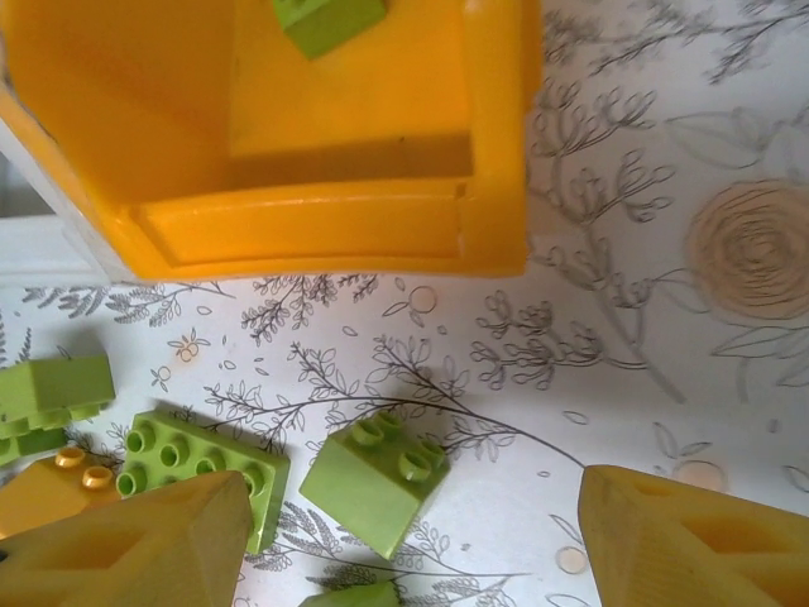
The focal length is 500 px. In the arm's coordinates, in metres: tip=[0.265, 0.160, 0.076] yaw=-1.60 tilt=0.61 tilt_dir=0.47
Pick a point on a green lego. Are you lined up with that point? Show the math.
Green lego: at (372, 477)
Spot straight below the gripper: (478, 434)
Error right in the image ≈ -0.023 m
Error up in the image ≈ -0.007 m
Image right, in the arm's axes = (cos(yaw), sin(yaw)) = (cos(-1.60), sin(-1.60)) = (-0.029, -1.000)
Image up, in the arm's axes = (-sin(yaw), cos(yaw)) = (1.000, -0.029)
Move = error right × image right + error up × image up = -0.023 × (-0.029, -1.000) + (-0.007) × (1.000, -0.029) = (-0.006, 0.023) m
Goal = tip + move = (0.265, 0.160) + (-0.006, 0.023) = (0.259, 0.183) m
Length of the move = √((-0.006)² + 0.023²) = 0.024 m
Lined up (within 0.02 m)? 0.024 ≥ 0.02, so no
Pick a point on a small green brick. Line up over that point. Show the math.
Small green brick: at (38, 441)
Spot straight below the gripper: (478, 434)
Error right in the image ≈ -0.175 m
Error up in the image ≈ -0.007 m
Image right, in the arm's axes = (cos(yaw), sin(yaw)) = (cos(-1.60), sin(-1.60)) = (-0.029, -1.000)
Image up, in the arm's axes = (-sin(yaw), cos(yaw)) = (1.000, -0.029)
Move = error right × image right + error up × image up = -0.175 × (-0.029, -1.000) + (-0.007) × (1.000, -0.029) = (-0.002, 0.175) m
Goal = tip + move = (0.265, 0.160) + (-0.002, 0.175) = (0.263, 0.335) m
Length of the move = √((-0.002)² + 0.175²) = 0.175 m
Lined up already (within 0.02 m)? 0.175 ≥ 0.02, so no
